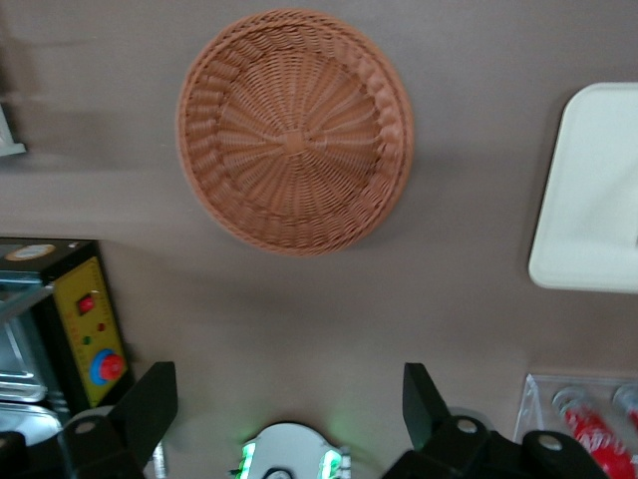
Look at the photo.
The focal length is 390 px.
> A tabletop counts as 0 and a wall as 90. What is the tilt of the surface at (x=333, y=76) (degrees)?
5
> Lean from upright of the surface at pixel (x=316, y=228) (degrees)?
41
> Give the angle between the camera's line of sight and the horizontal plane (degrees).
66
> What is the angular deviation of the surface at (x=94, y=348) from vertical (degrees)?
2
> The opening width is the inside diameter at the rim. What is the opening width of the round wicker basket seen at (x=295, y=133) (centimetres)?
27.8
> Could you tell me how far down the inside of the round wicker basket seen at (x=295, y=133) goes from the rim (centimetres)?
4.3
